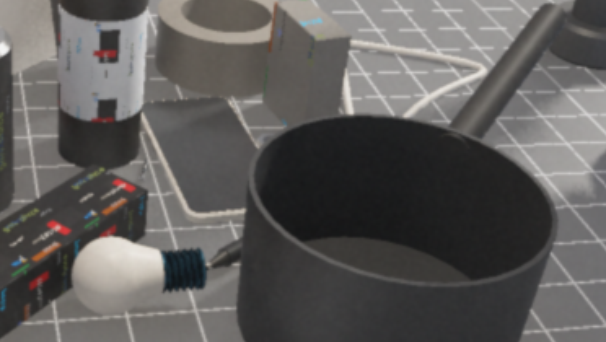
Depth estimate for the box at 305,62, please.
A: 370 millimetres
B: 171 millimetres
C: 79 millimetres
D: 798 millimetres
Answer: D: 798 millimetres
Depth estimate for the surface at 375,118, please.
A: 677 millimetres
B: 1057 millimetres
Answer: A: 677 millimetres
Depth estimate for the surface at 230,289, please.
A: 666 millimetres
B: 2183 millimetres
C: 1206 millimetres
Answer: A: 666 millimetres
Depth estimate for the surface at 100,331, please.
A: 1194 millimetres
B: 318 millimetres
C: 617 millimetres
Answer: C: 617 millimetres
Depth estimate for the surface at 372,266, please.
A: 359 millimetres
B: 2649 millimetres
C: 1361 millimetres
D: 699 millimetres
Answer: D: 699 millimetres
